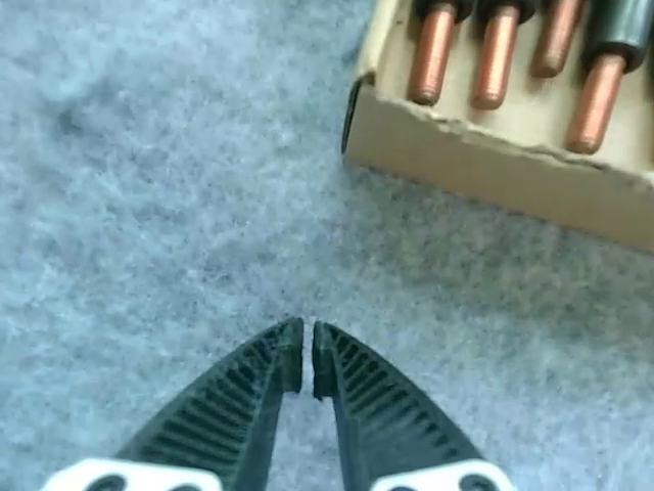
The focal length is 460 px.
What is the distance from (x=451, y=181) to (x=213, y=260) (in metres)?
0.07

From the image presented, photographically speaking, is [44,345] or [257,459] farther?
[44,345]

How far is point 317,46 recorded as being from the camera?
148 mm

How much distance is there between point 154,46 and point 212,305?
0.08 metres

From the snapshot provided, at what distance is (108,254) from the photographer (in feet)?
0.44

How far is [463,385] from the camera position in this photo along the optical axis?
5.40 inches

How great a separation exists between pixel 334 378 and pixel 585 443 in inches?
3.32

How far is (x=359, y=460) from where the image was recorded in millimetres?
81

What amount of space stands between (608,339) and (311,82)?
12.2 cm

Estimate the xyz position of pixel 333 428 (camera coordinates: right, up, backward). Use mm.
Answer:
(-1, -52, -133)

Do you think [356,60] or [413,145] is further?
[356,60]

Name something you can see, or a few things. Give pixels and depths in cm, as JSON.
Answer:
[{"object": "cardboard box", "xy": [481, 168], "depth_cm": 11.4}]

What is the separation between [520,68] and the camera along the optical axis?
5.93 inches

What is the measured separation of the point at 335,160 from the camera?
0.14 meters

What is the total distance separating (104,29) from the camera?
0.467 ft

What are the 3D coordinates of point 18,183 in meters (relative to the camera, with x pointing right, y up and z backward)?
(-0.094, 0.018, -0.135)

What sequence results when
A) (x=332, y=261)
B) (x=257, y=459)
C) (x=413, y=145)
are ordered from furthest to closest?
(x=332, y=261) > (x=413, y=145) > (x=257, y=459)

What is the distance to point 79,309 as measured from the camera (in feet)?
0.43
